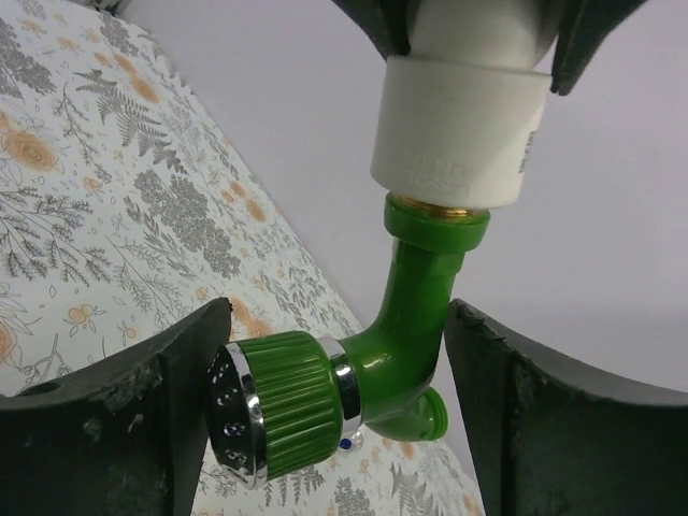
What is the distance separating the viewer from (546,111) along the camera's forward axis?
559 millimetres

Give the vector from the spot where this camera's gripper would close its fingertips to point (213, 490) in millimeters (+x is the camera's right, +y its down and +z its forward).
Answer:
(-97, 161, 173)

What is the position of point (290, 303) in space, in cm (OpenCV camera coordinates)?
(-6.9, 5.9, 56.2)

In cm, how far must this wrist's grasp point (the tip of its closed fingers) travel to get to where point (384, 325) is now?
3.2

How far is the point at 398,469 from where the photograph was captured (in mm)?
557

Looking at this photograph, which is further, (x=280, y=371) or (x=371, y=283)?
(x=371, y=283)

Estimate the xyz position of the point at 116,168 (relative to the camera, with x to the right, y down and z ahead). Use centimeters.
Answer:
(-23.2, -9.4, 42.9)

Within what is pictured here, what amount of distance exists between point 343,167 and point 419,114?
0.570m

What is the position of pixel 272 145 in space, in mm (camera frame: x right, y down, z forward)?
(-110, -180, 665)

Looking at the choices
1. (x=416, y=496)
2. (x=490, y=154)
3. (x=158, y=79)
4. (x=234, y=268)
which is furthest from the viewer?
(x=158, y=79)

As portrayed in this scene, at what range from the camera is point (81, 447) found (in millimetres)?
65

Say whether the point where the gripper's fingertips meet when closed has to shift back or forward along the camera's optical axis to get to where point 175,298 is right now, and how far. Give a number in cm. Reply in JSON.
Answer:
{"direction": "forward", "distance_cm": 25.0}

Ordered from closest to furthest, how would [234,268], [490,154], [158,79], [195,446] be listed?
1. [490,154]
2. [195,446]
3. [234,268]
4. [158,79]

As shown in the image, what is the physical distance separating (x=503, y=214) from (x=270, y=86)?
39.8cm

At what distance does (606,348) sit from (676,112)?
13.37 inches

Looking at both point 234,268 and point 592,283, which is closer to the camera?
point 234,268

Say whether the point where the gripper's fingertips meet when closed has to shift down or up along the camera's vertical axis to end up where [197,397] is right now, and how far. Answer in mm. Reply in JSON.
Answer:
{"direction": "down", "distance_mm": 21}

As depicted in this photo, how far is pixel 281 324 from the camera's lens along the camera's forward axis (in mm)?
521

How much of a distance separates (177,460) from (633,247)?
66.1cm

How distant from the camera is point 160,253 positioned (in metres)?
0.416

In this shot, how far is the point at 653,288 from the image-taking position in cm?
59.3

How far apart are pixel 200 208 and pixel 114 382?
462 mm

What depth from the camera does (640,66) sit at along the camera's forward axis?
51.9 cm

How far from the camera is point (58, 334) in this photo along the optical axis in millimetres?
291

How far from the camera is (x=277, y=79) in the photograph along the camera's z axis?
24.91 inches

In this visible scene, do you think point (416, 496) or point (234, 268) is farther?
point (416, 496)

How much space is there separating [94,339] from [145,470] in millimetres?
268
